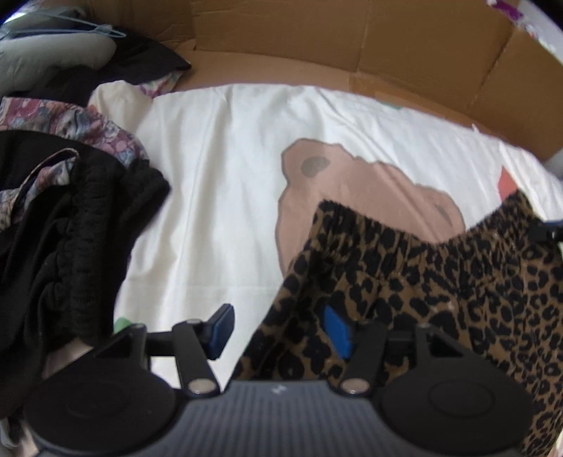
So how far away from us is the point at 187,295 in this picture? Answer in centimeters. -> Around 18.9 cm.
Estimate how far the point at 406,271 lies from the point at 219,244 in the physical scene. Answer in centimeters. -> Around 15.2 cm.
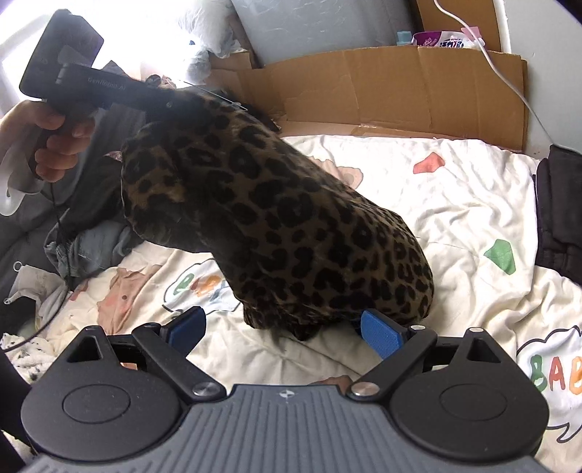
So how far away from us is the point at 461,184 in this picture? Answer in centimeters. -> Around 38.7 cm.
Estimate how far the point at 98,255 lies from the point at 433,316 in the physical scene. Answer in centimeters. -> Around 73.6 cm.
